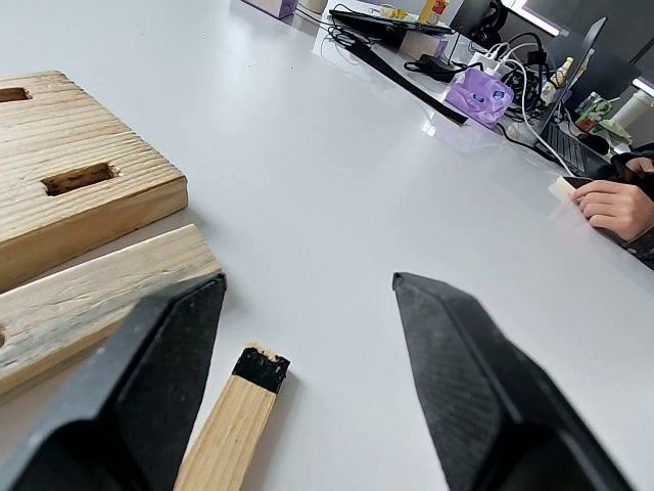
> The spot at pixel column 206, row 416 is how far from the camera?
That's 14.1 centimetres.
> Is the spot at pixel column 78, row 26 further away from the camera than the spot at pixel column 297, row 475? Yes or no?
Yes
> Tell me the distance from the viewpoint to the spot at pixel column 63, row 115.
Roughly 19.1 centimetres from the viewpoint.
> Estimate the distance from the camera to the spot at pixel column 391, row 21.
Depth: 70.0 centimetres.
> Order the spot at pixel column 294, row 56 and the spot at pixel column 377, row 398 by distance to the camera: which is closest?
It's the spot at pixel column 377, row 398.
